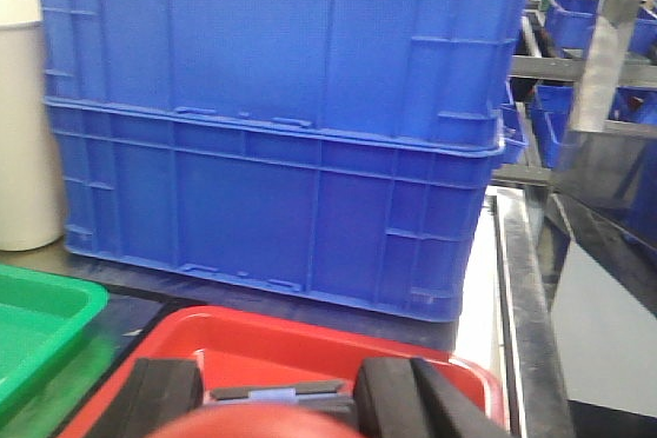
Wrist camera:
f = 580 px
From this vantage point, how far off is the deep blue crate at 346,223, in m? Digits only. 0.508
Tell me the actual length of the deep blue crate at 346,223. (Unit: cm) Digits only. 39.0
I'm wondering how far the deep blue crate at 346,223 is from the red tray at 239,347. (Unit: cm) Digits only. 14.3
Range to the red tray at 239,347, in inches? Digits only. 18.4
